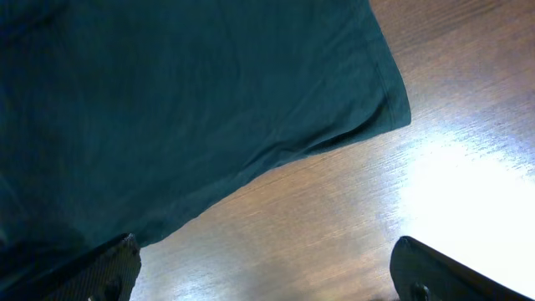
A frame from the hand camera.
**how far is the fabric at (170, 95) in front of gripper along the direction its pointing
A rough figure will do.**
~29 cm

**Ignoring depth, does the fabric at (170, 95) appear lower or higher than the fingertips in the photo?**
higher

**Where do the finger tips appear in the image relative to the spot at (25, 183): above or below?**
below

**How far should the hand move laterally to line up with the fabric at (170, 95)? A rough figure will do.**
left 13 cm

